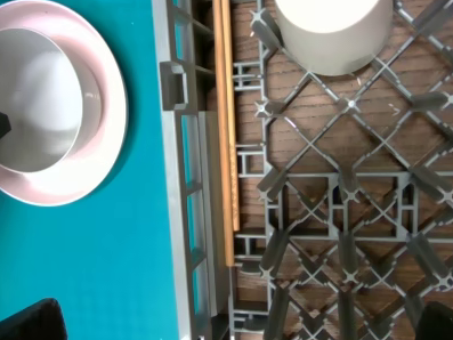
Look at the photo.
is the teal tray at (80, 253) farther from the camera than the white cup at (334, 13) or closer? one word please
farther

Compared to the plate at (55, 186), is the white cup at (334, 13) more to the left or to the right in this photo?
right

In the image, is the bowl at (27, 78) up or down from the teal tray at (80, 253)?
up

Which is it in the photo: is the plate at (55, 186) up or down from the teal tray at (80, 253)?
up

